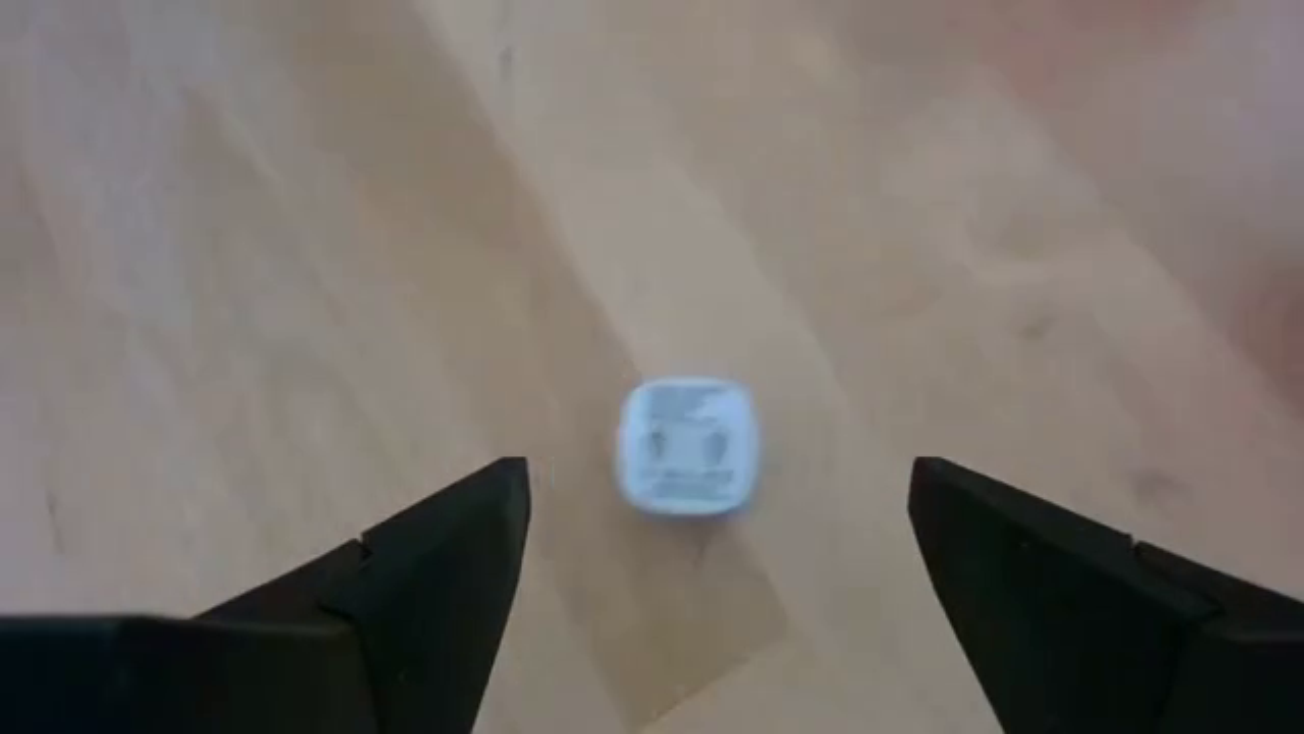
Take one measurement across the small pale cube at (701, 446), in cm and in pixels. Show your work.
Actual size ~ 3.7 cm
Edge pixels: (618, 446), (758, 446)
Apparent size = 758 - 618 = 140 px
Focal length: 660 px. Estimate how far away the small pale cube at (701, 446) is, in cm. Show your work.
Distance from the camera = focal length * actual size / apparent size = 660 * 3.7 / 140 = 17.4 cm
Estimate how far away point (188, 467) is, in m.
0.184
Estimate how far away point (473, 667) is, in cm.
8.4
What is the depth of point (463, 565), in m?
0.080
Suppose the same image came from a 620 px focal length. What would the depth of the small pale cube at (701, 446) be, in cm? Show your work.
Distance from the camera = focal length * actual size / apparent size = 620 * 3.7 / 140 = 16.4 cm
